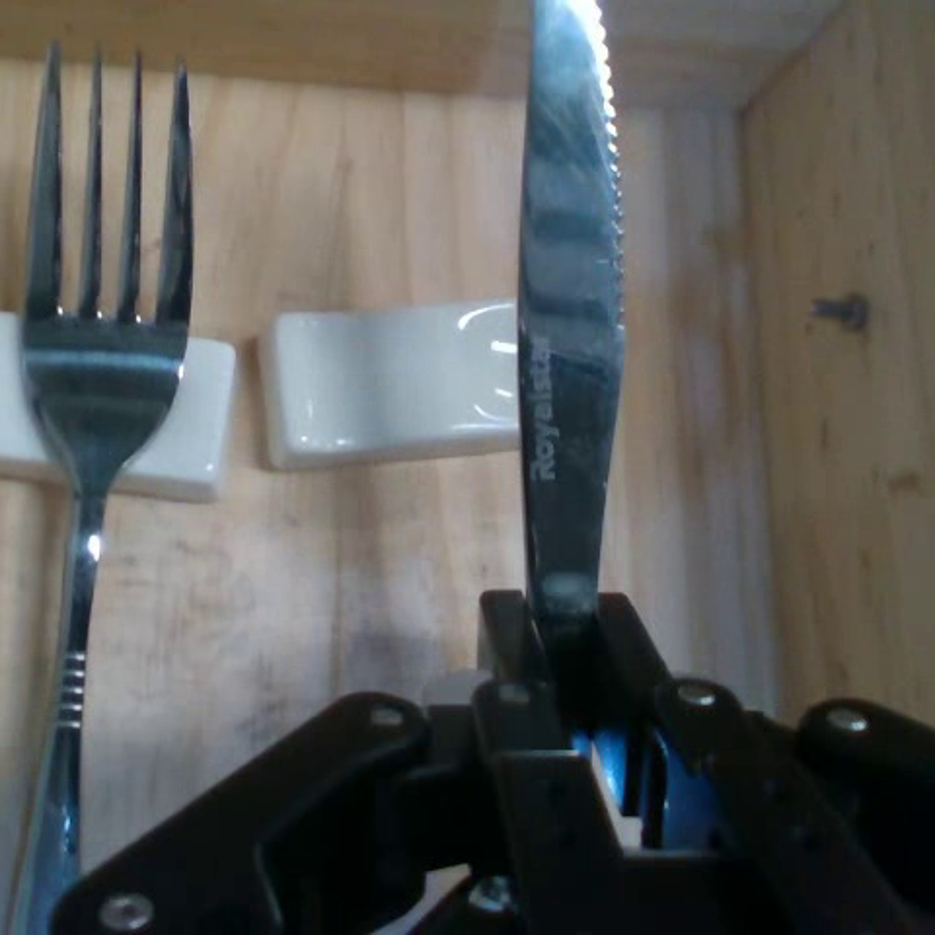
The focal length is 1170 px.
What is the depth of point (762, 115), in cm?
28.0
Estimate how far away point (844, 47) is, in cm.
25.0
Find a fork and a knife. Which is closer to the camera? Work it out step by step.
Fork: at (102, 378), depth ≈ 23.1 cm
Knife: at (569, 345), depth ≈ 16.5 cm
Compare the depths: 16.5 < 23.1
Answer: knife
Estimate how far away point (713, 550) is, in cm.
26.6
